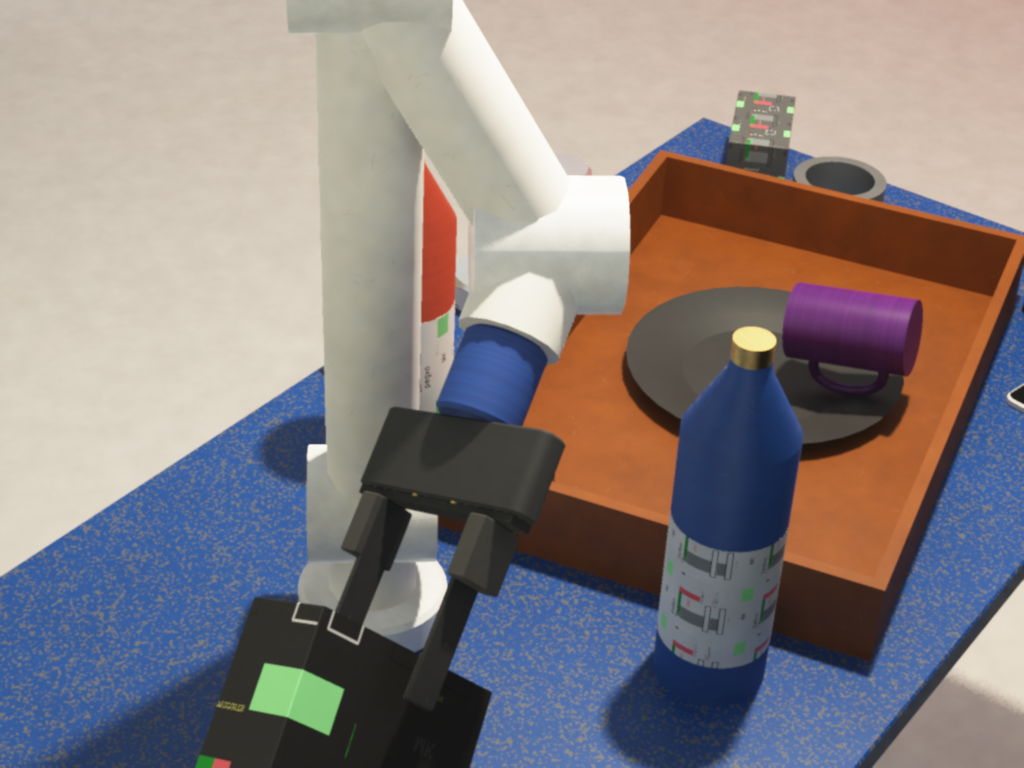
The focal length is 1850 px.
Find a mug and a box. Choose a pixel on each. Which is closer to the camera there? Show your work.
Mug: at (852, 333), depth ≈ 168.4 cm
Box: at (761, 133), depth ≈ 205.3 cm
Compare the depths: 168.4 < 205.3
Answer: mug
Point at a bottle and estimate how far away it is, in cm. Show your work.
Position in the image: (728, 529)
Edges: (671, 506), (788, 525)
Size in pixels = √((788 - 671)² + (525 - 506)²) = 119 px
Physical size ≈ 8.6 cm
Distance = focal length · physical size / size in pixels = 1850 · 8.6 / 119 = 133.7 cm
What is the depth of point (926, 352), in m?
1.835
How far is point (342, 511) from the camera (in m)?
1.384
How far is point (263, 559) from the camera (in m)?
1.545
